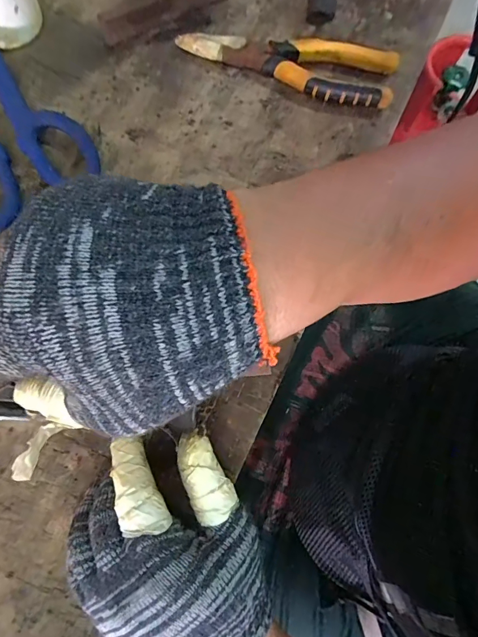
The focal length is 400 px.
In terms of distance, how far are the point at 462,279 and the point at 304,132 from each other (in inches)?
7.94

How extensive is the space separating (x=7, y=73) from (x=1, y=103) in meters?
0.03

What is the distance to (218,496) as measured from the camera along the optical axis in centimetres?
21.4

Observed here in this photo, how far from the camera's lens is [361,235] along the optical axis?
0.16 metres

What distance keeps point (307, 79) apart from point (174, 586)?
0.39 meters

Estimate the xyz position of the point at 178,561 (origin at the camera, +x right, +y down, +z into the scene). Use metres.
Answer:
(-0.031, 0.124, 0.187)

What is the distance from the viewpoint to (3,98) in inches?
13.82

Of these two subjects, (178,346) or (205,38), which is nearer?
(178,346)

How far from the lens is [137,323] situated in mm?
117

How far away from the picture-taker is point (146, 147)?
1.159 feet

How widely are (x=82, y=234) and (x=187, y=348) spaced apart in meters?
0.05

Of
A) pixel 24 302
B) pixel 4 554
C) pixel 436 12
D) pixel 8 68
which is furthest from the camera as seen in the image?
pixel 436 12

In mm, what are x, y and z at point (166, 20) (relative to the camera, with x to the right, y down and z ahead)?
(-71, -273, 396)

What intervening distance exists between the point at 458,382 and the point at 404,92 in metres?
0.26

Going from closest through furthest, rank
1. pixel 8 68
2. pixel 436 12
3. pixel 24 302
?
pixel 24 302 < pixel 8 68 < pixel 436 12

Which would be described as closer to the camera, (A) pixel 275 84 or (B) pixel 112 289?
(B) pixel 112 289

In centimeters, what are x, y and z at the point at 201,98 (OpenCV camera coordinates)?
(-3.6, -19.2, 37.4)

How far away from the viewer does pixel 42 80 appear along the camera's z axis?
1.230ft

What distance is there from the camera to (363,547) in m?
0.33

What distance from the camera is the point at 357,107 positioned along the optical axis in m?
0.37

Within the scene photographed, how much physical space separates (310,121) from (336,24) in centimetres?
10.7

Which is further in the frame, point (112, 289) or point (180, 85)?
point (180, 85)

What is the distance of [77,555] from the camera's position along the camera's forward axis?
0.665ft
